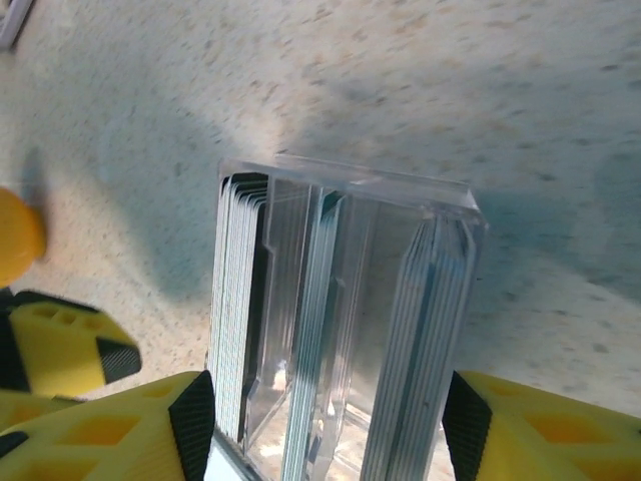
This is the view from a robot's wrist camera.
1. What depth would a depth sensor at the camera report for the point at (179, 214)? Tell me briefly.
239 mm.
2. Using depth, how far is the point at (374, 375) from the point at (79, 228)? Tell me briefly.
~294 mm
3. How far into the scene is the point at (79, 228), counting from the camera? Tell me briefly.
Maybe 334 mm.
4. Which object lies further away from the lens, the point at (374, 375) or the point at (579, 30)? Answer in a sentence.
The point at (374, 375) is further away.
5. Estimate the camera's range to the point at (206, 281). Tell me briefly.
About 229 mm from the camera.
